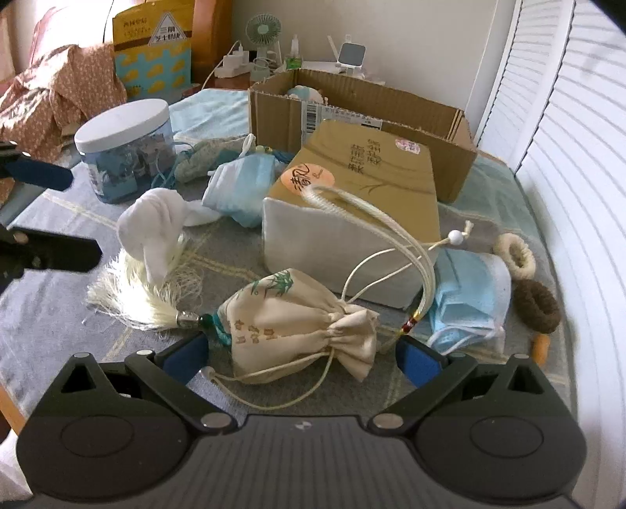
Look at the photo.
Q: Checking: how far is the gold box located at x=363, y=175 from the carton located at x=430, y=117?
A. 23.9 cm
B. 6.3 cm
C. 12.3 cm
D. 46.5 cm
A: A
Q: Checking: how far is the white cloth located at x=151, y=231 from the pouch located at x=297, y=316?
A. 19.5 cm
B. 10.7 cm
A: B
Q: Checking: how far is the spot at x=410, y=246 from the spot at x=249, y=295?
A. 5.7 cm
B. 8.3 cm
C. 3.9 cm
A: B
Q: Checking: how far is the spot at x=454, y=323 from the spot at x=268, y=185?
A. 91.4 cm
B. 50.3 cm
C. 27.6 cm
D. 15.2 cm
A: D
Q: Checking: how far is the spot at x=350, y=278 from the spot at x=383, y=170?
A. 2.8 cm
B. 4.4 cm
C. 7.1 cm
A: C
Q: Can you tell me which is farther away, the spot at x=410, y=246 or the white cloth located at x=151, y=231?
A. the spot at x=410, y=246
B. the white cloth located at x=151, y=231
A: B
